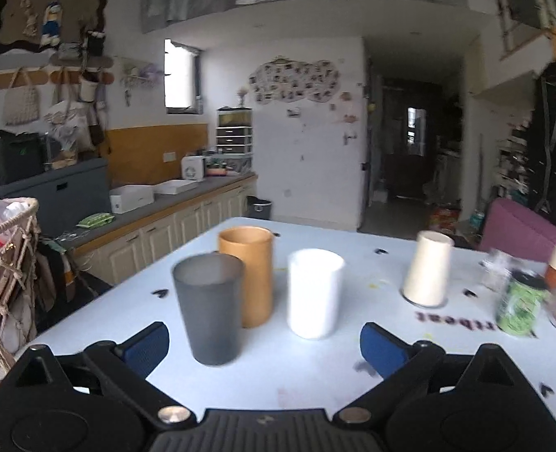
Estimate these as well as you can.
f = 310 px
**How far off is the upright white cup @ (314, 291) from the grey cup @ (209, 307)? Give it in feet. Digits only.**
0.4

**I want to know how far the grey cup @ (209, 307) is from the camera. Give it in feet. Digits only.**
0.9

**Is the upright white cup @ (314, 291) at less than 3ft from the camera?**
yes

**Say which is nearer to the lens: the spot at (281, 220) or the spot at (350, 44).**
spot at (350, 44)

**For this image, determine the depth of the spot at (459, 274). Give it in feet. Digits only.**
1.7

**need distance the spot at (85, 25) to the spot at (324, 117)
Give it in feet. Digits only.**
7.2

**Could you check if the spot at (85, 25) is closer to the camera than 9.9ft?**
yes

